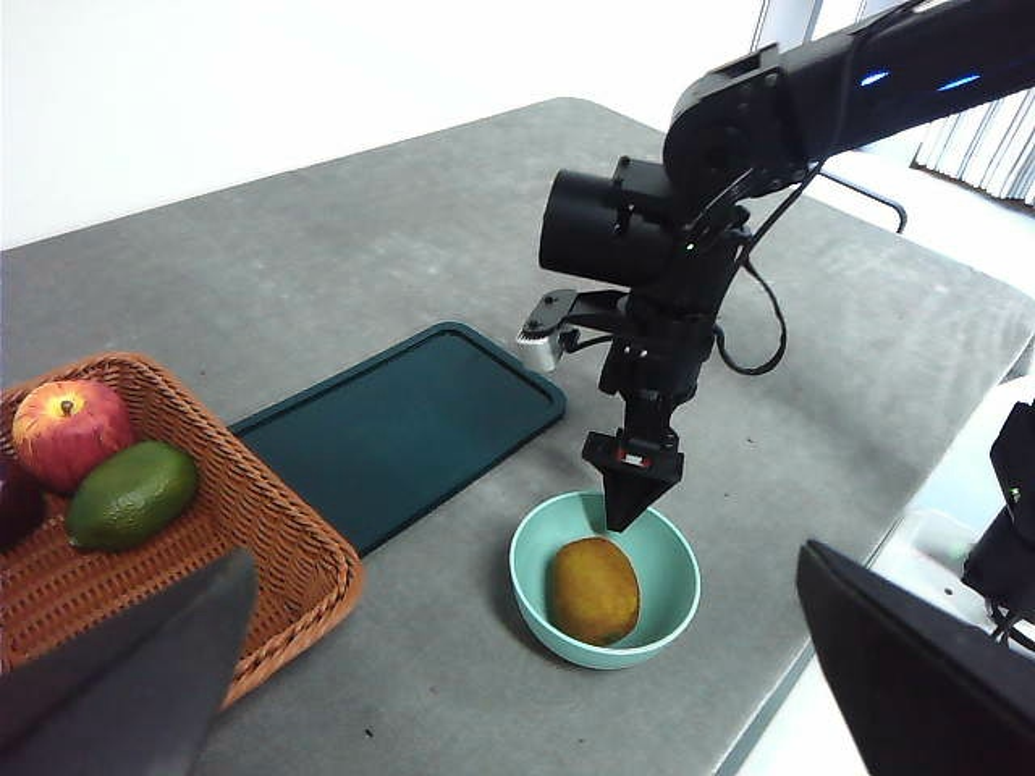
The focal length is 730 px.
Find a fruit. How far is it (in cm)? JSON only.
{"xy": [73, 421], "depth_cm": 46.9}
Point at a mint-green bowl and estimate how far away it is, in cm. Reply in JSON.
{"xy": [663, 558], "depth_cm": 49.3}
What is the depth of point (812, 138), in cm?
36.7
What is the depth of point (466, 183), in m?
0.959
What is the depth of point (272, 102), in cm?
86.7
